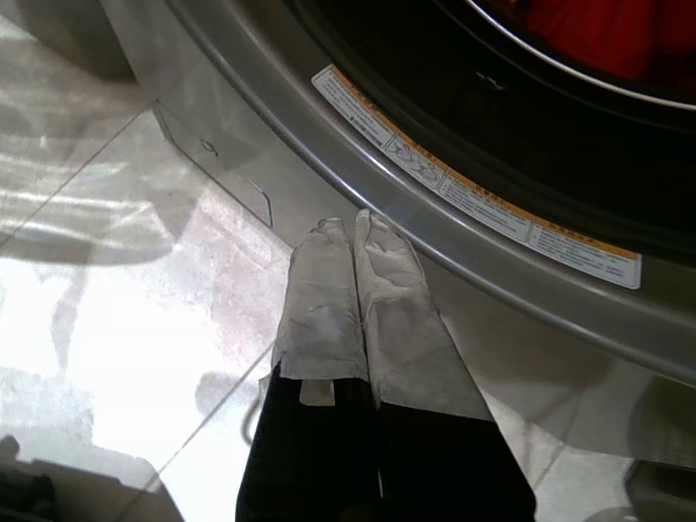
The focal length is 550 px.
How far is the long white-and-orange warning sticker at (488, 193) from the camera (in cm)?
35.4
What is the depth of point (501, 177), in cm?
33.2
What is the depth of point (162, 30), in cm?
40.7
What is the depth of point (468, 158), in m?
0.335
